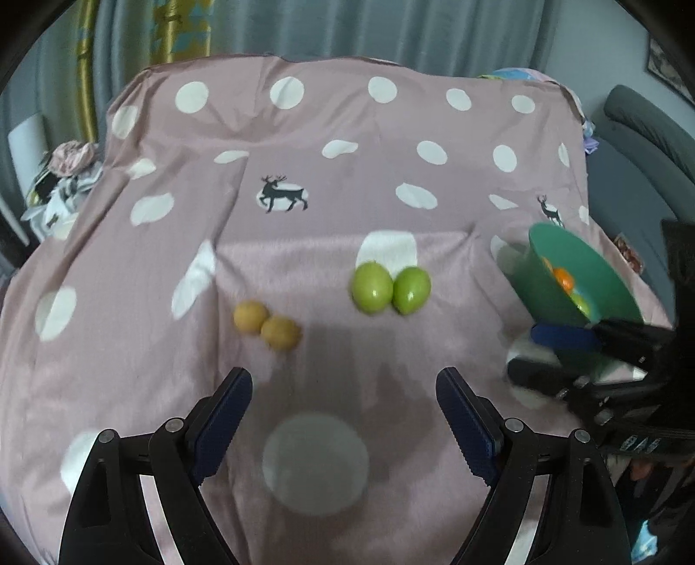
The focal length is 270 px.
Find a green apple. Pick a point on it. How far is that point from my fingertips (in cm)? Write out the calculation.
Where the fingertips would meet: at (345, 366), depth ≈ 13.1 cm
Green apple: at (413, 285), depth ≈ 22.0 cm
Ahead = object depth - fingertip depth = 22.0 - 13.1 = 8.9 cm
Right of the fingertips ≈ 5.8 cm
Down from the fingertips ≈ -4.4 cm
Total distance = √(ahead² + right² + down²) = √(8.9² + 5.8² + (-4.4)²) = 11.5 cm
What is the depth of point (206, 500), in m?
0.09
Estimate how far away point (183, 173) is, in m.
0.35
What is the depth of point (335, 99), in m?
0.43
